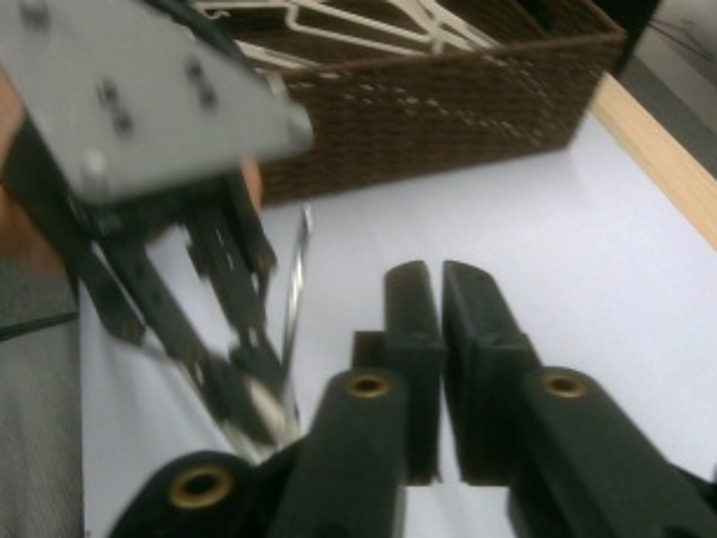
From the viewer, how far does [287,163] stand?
39.4cm

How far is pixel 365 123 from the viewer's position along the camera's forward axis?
39.0 centimetres

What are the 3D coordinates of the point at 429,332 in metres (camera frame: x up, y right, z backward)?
(-0.010, 0.011, -0.080)

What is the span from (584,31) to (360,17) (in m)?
0.218

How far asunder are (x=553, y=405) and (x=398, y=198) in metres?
0.382

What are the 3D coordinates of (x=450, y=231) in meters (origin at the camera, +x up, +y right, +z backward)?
(0.031, 0.076, -0.420)

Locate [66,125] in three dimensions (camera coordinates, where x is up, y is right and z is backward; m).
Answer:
(0.033, -0.067, -0.120)

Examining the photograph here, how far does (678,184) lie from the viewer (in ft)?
1.642

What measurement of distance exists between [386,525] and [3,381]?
408 millimetres

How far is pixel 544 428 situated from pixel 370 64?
331mm

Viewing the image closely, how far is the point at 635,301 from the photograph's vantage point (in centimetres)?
38.6

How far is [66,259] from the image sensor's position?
16.5 centimetres

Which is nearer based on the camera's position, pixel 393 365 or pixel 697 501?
pixel 697 501

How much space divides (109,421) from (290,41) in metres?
0.407

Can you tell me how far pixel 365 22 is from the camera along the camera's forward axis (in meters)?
0.516

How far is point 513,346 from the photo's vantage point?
0.242 ft

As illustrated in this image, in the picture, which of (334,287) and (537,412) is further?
(334,287)

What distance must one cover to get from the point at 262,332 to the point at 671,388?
29.8 centimetres

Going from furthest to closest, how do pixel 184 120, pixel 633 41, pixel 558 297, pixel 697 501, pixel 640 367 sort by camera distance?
pixel 633 41, pixel 558 297, pixel 640 367, pixel 184 120, pixel 697 501

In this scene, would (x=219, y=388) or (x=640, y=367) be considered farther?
(x=640, y=367)

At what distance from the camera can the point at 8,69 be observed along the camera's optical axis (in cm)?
11.6

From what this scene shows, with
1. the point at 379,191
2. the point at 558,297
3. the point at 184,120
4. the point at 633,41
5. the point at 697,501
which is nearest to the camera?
the point at 697,501

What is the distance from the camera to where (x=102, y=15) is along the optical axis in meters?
0.125
